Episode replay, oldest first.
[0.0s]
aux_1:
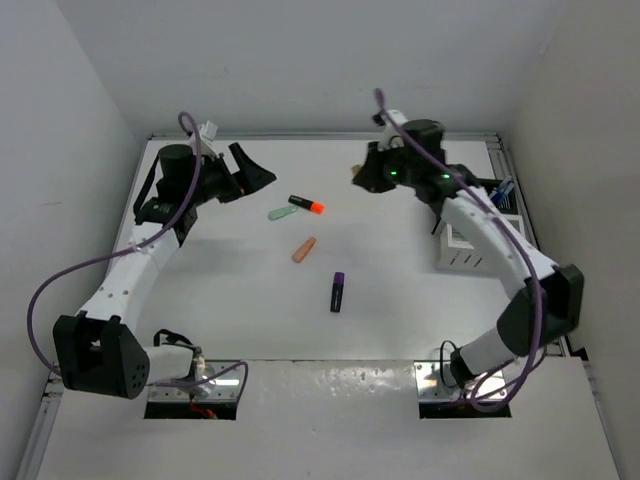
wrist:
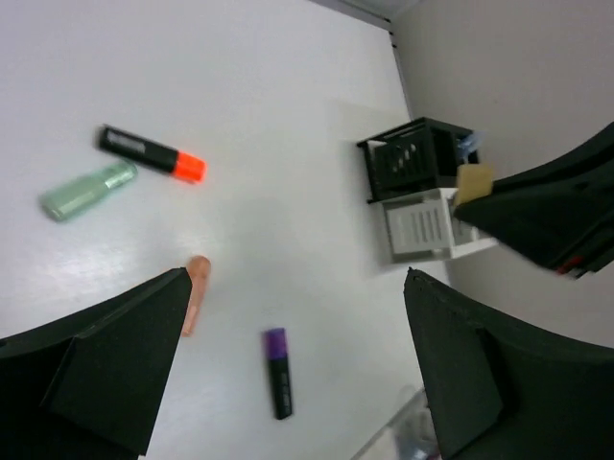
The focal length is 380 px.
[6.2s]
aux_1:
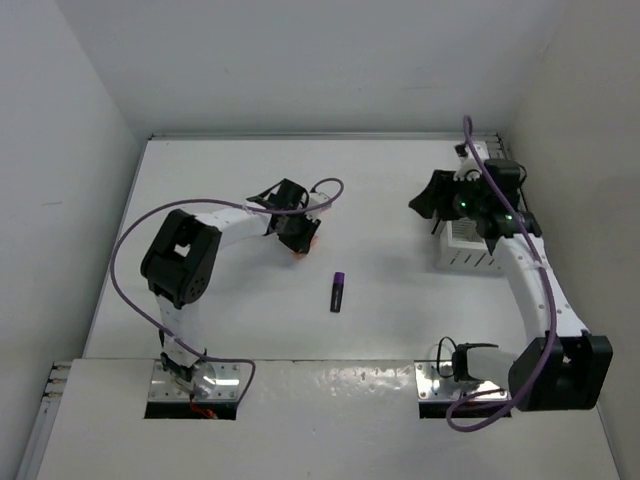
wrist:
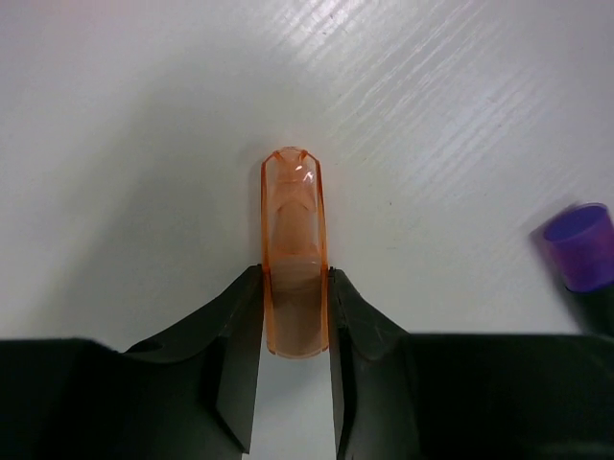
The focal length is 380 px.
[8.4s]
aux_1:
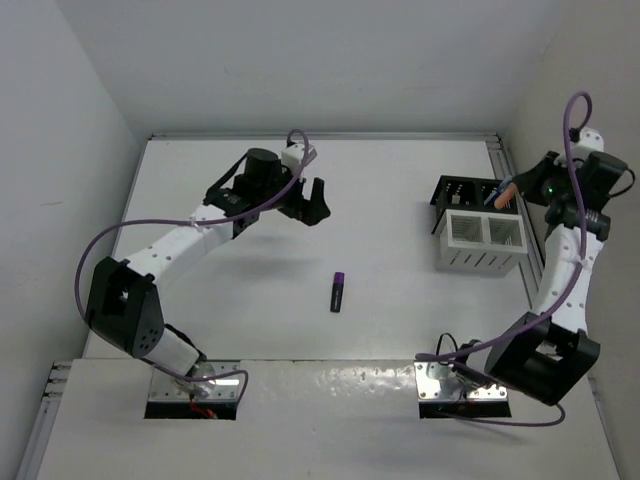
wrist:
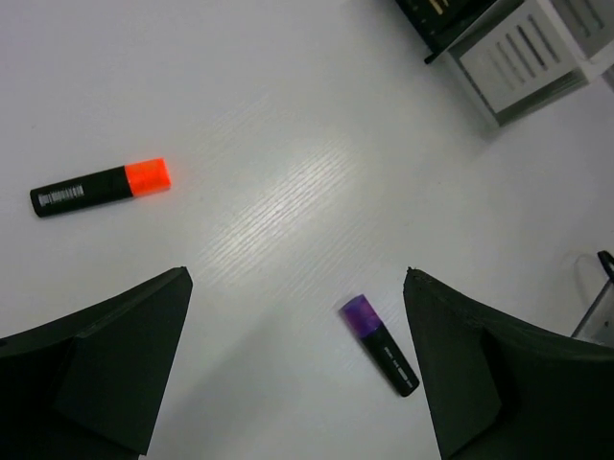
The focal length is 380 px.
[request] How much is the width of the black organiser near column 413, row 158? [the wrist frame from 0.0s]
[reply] The black organiser near column 413, row 158: about 10.7 centimeters.
